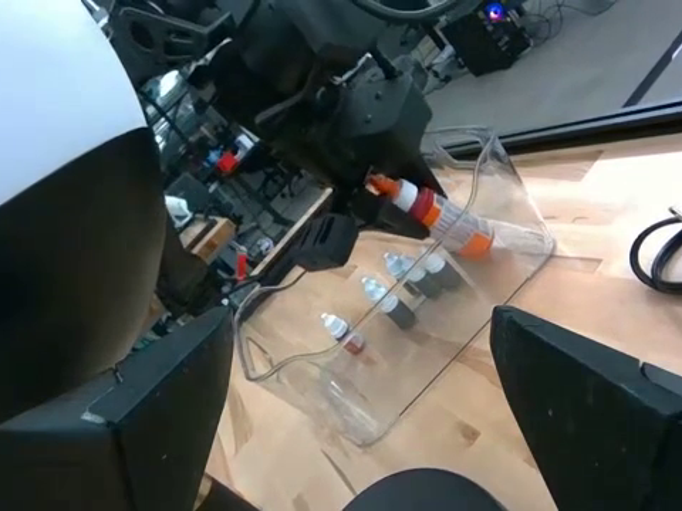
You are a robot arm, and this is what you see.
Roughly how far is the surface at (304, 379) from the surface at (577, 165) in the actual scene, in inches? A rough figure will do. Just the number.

13

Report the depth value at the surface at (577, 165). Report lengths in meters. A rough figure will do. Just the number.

0.42

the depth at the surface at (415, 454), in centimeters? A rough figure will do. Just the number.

31

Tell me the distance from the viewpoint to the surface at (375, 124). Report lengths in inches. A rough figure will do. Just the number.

12

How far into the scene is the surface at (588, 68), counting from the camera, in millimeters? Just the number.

2465

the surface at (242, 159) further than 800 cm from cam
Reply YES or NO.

NO

